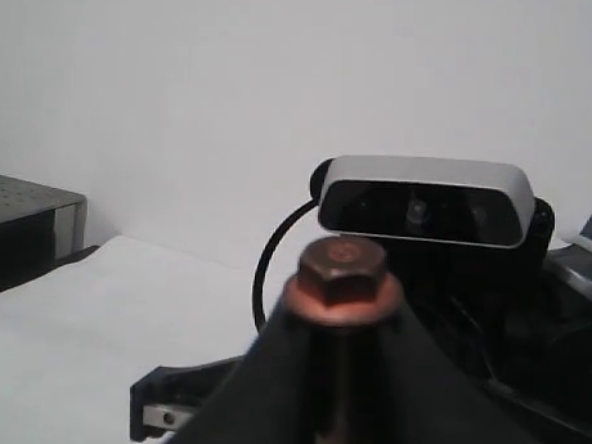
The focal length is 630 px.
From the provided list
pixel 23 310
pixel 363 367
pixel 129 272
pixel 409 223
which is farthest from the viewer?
pixel 129 272

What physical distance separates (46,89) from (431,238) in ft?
2.65

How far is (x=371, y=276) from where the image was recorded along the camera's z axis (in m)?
0.10

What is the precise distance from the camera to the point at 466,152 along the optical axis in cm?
74.5

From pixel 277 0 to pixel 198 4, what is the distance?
4.14 inches

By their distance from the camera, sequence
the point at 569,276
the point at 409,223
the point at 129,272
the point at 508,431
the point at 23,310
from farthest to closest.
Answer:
the point at 129,272
the point at 23,310
the point at 569,276
the point at 409,223
the point at 508,431

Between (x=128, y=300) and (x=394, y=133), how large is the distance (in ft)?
1.19

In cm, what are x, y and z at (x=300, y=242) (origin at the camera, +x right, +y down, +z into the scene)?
(0.6, 2.7, 83.5)

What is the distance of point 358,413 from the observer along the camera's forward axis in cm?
10.3

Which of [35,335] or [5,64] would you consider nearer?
[35,335]

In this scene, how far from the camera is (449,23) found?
71.7 cm

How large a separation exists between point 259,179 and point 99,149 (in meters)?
0.24

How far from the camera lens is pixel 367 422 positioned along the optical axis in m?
0.10

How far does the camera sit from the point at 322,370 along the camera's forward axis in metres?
0.10

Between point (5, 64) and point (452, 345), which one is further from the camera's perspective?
point (5, 64)

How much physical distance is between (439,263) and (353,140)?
0.56 meters

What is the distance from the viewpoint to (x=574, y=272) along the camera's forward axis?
343 mm

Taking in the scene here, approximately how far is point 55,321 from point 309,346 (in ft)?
2.03

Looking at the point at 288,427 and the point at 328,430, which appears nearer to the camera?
the point at 288,427

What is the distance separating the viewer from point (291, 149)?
80.8 cm

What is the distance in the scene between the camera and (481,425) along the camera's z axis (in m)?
0.07

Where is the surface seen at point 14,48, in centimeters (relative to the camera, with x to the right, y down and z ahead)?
(-38.9, -24.2, 89.4)

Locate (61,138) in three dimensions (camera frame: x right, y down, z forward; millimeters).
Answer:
(-328, -118, 908)
